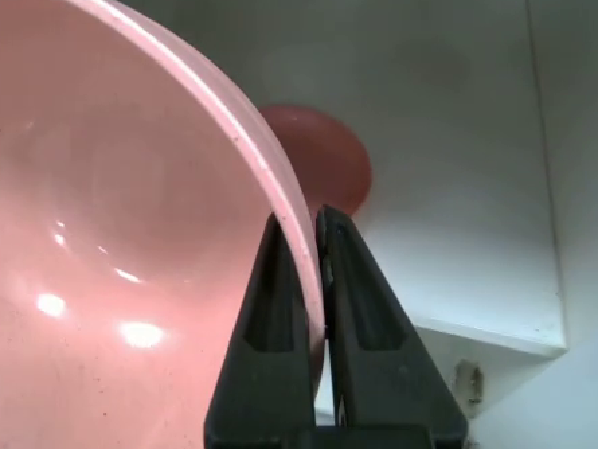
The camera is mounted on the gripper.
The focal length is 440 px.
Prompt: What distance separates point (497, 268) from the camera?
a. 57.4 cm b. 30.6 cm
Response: b

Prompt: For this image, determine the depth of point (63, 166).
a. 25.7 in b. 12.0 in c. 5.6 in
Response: c

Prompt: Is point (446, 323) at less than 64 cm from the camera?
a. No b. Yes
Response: b

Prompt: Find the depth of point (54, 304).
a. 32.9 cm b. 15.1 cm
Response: b

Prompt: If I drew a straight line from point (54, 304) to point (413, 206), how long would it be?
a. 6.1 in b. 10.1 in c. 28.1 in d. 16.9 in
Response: b

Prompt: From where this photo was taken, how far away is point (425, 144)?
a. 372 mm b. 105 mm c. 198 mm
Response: a

